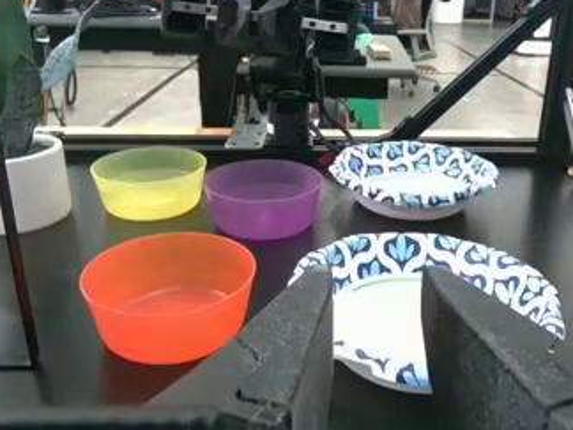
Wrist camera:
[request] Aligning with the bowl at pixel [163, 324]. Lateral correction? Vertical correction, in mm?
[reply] 112 mm left, 144 mm down.
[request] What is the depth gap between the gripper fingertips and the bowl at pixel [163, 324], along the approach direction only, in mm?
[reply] 208 mm.
